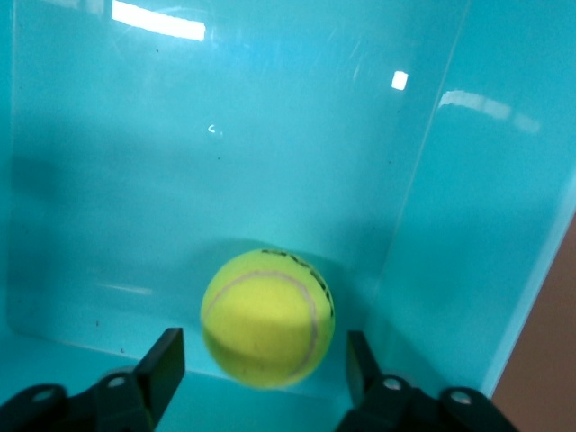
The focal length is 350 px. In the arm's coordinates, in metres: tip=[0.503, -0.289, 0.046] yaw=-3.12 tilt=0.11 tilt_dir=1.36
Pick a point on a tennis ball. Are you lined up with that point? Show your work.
Tennis ball: at (267, 317)
Where the gripper would land: (267, 344)
Offset right in the picture ≈ 0.001 m
Offset up in the picture ≈ 0.020 m
Picture right, in the arm's axes = (cos(yaw), sin(yaw)) = (cos(-3.12), sin(-3.12)) = (-1.000, -0.022)
Picture up, in the arm's axes = (-sin(yaw), cos(yaw)) = (0.022, -1.000)
Move = offset right × picture right + offset up × picture up = 0.001 × (-1.000, -0.022) + 0.020 × (0.022, -1.000) = (-0.001, -0.020) m
New position = tip + move = (0.503, -0.289) + (-0.001, -0.020) = (0.502, -0.309) m
Distance to move = √((-0.001)² + (-0.020)²) = 0.02002 m
Lined up (within 0.02 m)? 0.02002 ≥ 0.02, so no
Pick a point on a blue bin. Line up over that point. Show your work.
Blue bin: at (181, 135)
Where the gripper would land: (267, 344)
Offset right in the picture ≈ -0.047 m
Offset up in the picture ≈ 0.096 m
Picture right, in the arm's axes = (cos(yaw), sin(yaw)) = (cos(-3.12), sin(-3.12)) = (-1.000, -0.022)
Picture up, in the arm's axes = (-sin(yaw), cos(yaw)) = (0.022, -1.000)
Move = offset right × picture right + offset up × picture up = -0.047 × (-1.000, -0.022) + 0.096 × (0.022, -1.000) = (0.049, -0.095) m
New position = tip + move = (0.503, -0.289) + (0.049, -0.095) = (0.552, -0.384) m
Distance to move = √(0.049² + (-0.095)²) = 0.107 m
Already lined up (within 0.02 m)? 0.107 ≥ 0.02, so no
